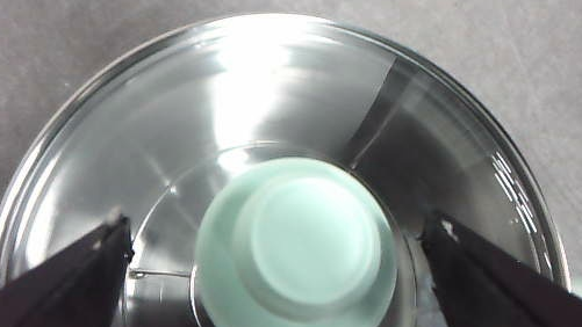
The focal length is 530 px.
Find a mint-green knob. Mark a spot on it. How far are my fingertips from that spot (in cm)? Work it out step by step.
Where the fingertips would meet: at (282, 229), depth ≈ 12.3 cm
Mint-green knob: at (299, 252), depth ≈ 10.8 cm
Forward = object depth - fingertip depth = 10.8 - 12.3 = -1.5 cm
Right of the fingertips ≈ 0.3 cm
Down from the fingertips ≈ 0.1 cm
Distance = √(forward² + right² + down²) = √((-1.5)² + 0.3² + 0.1²) = 1.5 cm
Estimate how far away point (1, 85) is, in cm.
31.2
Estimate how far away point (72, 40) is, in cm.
32.7
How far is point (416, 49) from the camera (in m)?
0.345
